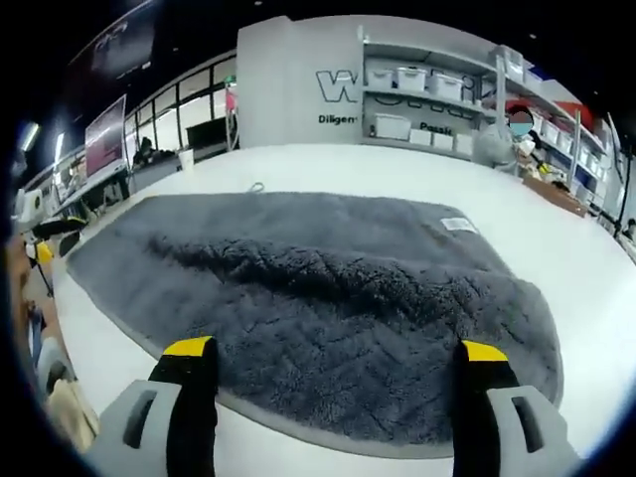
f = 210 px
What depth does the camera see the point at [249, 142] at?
2.489 m
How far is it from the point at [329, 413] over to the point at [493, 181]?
0.789 m
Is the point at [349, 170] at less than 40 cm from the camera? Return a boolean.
false
